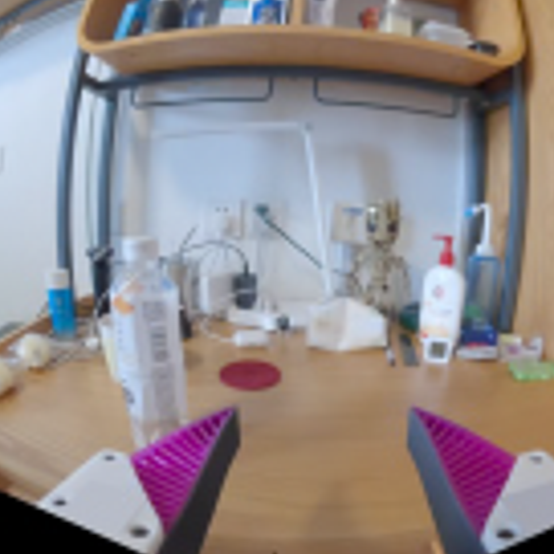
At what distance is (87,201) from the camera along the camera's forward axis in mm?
768

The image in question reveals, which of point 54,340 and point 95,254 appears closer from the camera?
point 54,340

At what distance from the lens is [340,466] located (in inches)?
11.68

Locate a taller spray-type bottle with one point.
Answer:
[482, 266]

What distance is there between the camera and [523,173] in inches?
20.15

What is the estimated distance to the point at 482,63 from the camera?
17.36 inches

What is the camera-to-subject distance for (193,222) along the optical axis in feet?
2.547

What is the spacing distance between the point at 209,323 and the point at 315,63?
0.539m

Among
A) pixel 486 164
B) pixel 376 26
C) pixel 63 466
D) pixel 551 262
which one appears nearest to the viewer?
pixel 63 466

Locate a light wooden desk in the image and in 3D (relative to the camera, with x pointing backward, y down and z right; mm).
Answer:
[311,429], at (-360, 165, 34)

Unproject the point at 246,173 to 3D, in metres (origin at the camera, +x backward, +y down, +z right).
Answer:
(-0.748, -0.224, -0.070)

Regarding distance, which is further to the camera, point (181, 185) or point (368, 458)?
point (181, 185)

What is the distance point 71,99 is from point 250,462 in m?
0.666

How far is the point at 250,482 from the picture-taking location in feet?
0.912

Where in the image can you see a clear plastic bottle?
(148, 344)

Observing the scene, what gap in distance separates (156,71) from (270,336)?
56.7cm

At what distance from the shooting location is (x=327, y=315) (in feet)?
1.893

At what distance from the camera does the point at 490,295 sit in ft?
2.099

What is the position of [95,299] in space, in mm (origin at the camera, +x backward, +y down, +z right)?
(-621, 43, -351)

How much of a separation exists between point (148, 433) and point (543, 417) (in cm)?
43.9
